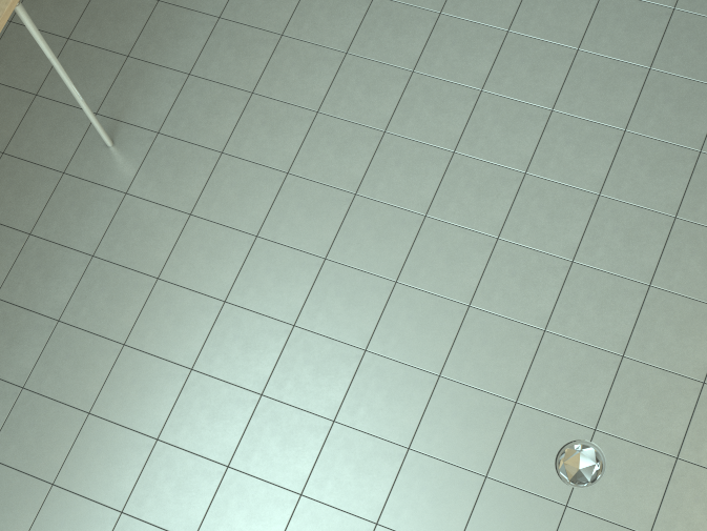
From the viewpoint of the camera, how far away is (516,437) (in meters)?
3.36

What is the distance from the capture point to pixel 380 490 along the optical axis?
3.34 meters

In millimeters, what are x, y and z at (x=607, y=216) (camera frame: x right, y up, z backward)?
(1043, 197, -3761)

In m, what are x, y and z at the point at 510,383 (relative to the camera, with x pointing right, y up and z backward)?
(0.61, -0.45, -3.47)

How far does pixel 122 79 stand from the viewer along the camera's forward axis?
4.49m

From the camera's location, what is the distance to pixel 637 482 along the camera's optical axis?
320 centimetres

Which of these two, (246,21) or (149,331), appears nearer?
(149,331)

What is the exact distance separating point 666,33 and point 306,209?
1.73 metres

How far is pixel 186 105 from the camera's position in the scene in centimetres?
436

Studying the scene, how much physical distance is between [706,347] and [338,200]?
5.38ft

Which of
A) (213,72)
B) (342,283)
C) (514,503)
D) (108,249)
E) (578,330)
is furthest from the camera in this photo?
(213,72)

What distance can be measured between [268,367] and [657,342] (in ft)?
5.09

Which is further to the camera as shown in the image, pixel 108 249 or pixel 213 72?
pixel 213 72

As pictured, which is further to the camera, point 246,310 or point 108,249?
point 108,249

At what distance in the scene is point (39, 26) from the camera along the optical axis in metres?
4.72

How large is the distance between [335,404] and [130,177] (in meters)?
1.45

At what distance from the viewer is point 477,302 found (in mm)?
3666

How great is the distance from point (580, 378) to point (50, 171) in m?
2.52

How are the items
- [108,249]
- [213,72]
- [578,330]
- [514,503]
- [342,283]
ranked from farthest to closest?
[213,72] > [108,249] > [342,283] > [578,330] > [514,503]

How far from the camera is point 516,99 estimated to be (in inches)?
161

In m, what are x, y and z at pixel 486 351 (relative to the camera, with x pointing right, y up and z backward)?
(0.53, -0.34, -3.55)

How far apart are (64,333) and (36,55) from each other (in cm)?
145

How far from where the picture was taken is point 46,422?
3713 millimetres
